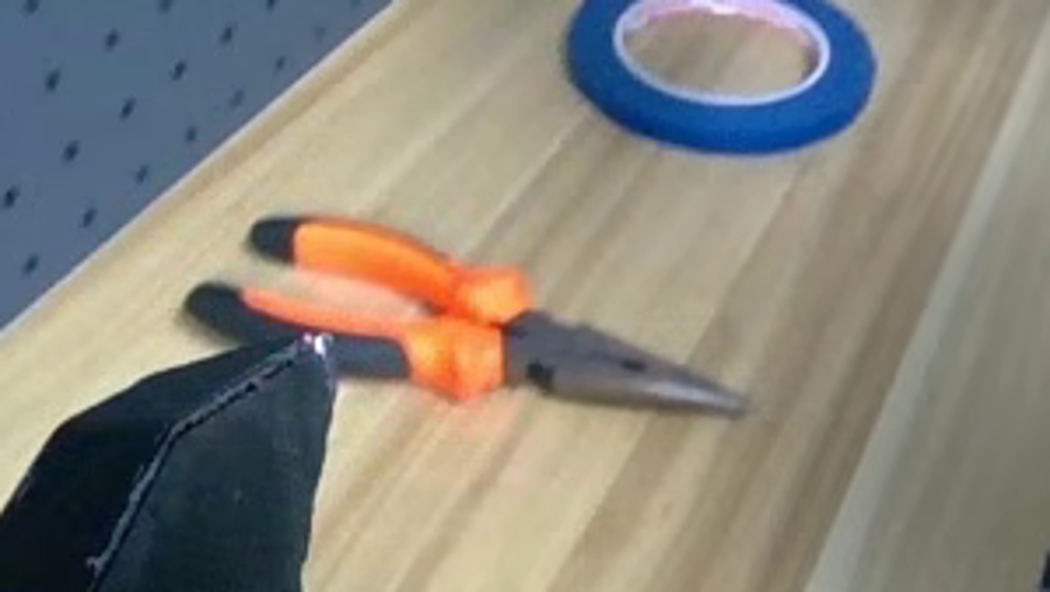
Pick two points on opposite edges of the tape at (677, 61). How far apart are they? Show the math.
Actual size ≈ 11.2 cm
Opposite edges: (568, 61), (873, 61)
Size in pixels = 873 − 568 = 305 px
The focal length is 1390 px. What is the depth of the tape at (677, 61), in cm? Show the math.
Distance from the camera = focal length × actual size ÷ size in pixels = 1390 × 11.2 ÷ 305 = 51.0 cm
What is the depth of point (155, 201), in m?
0.436
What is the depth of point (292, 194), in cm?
44.2
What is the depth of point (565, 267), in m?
0.426
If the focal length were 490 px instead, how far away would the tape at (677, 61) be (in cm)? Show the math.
Distance from the camera = focal length × actual size ÷ size in pixels = 490 × 11.2 ÷ 305 = 18.0 cm
